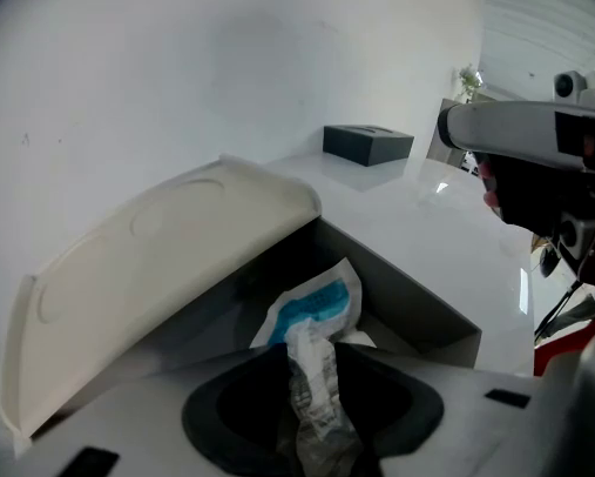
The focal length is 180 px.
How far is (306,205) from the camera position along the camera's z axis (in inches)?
4.67

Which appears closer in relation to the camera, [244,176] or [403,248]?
[244,176]

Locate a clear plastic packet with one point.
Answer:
(316, 307)

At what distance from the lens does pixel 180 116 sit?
0.804ft

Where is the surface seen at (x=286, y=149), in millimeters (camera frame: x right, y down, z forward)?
(-27, -213, 410)

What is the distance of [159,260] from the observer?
3.52 inches

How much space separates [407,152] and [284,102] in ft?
1.273

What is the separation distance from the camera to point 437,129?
2.716 feet

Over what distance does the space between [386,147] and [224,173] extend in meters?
0.403

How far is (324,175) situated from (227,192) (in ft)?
0.826

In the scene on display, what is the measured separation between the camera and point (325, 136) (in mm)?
438

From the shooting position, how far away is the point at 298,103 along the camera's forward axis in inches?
14.07

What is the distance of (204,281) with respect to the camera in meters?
0.082

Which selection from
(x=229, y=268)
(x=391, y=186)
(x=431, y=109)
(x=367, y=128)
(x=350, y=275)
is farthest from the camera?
(x=431, y=109)

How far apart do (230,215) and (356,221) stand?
0.176 meters

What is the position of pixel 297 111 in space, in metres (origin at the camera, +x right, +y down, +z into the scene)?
(-0.004, -0.291, 0.365)

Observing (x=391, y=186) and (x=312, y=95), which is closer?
(x=391, y=186)

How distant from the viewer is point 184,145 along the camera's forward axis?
0.905 ft
